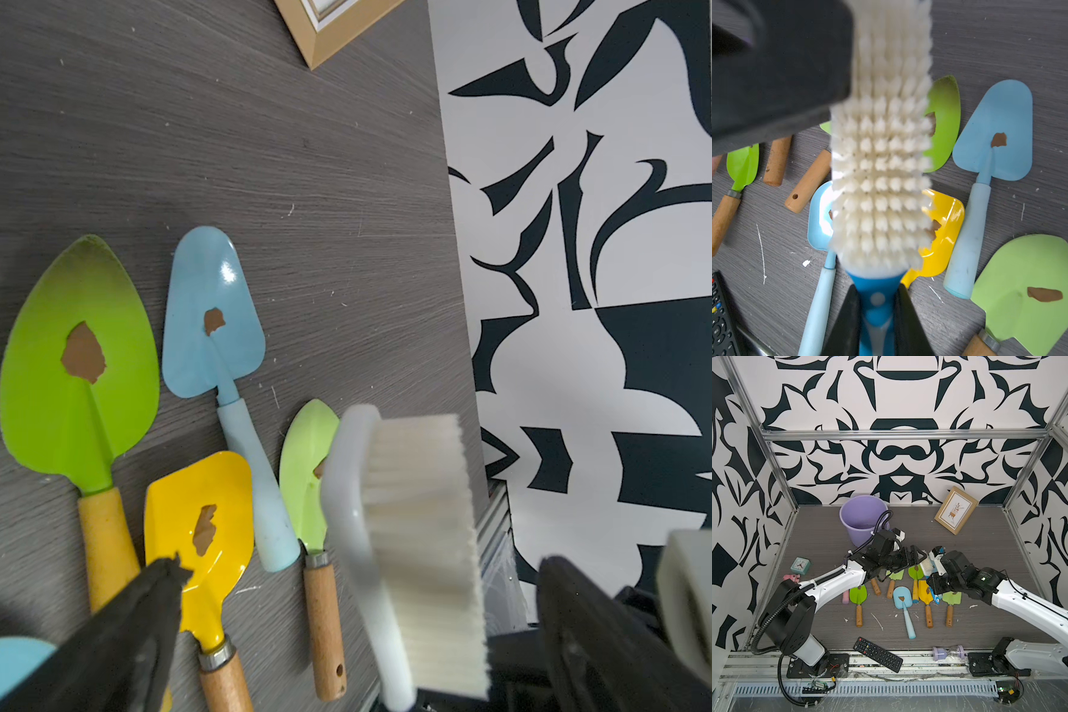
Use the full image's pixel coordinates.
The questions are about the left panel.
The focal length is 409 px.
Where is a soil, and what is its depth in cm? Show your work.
Pixel: (82, 354)
Edges: (70, 334), (95, 381)
Size in the image = √((95 - 70)² + (381 - 334)²) = 53 px
True size ≈ 2.4 cm
Depth = focal length × true size / size in the image = 409 × 2.4 / 53 = 18.5 cm
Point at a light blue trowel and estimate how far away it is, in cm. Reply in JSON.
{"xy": [211, 284], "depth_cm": 24.0}
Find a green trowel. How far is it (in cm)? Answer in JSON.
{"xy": [52, 419], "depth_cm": 18.0}
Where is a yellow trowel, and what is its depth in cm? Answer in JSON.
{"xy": [226, 487], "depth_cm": 23.9}
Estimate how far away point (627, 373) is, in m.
0.55
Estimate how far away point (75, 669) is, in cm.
6.3
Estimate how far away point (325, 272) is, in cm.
34.7
